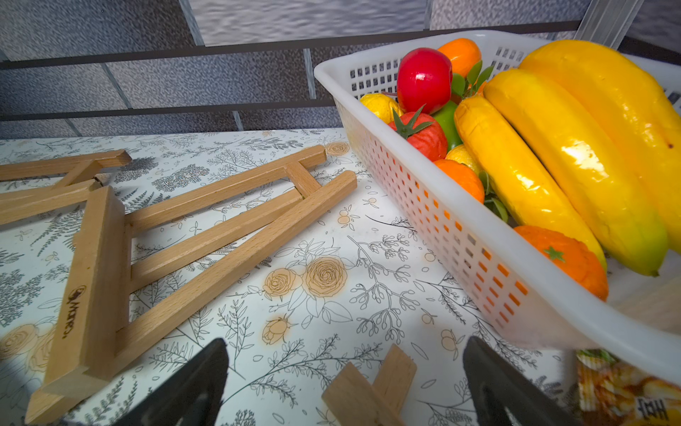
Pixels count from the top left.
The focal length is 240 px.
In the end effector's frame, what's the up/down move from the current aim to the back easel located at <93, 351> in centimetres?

down by 4.5

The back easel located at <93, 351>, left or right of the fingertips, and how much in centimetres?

left by 15.3

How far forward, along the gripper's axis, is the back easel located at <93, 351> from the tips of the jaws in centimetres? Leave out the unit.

3.1

